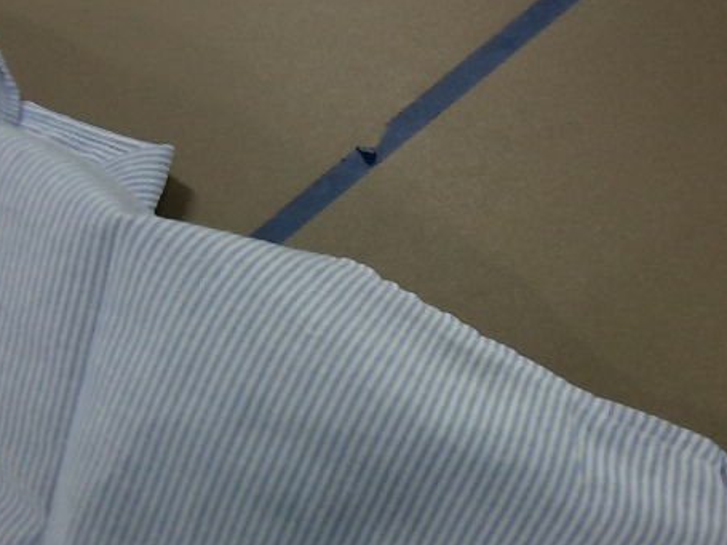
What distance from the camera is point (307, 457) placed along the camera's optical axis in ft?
0.526

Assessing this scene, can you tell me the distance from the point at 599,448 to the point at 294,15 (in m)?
0.187

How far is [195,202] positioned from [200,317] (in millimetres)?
81

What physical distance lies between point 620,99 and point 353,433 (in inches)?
5.12

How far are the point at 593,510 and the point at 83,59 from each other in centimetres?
24.5

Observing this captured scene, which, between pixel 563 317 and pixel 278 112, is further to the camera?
pixel 278 112

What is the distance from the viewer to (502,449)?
0.503 feet

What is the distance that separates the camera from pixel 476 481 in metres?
0.154

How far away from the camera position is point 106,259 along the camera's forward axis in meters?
0.186

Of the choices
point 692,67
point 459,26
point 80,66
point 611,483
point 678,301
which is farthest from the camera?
point 80,66

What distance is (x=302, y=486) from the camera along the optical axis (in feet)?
0.528

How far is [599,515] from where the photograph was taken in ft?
0.487

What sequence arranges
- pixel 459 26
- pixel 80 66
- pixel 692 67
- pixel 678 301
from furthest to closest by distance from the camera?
pixel 80 66
pixel 459 26
pixel 692 67
pixel 678 301

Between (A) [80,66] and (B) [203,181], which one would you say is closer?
(B) [203,181]

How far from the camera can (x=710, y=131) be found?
206 millimetres

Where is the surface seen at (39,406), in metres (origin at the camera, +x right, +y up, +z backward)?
(-0.084, -0.035, -0.193)

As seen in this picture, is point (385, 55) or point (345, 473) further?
point (385, 55)

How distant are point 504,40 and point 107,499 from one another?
0.582 feet

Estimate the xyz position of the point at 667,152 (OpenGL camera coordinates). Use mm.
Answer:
(85, 34, -206)

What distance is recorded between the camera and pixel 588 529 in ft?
0.488

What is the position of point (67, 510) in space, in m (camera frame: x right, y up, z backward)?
(-0.074, -0.059, -0.184)

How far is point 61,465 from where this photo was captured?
0.624 feet

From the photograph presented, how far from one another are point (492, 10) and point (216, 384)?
0.155 m
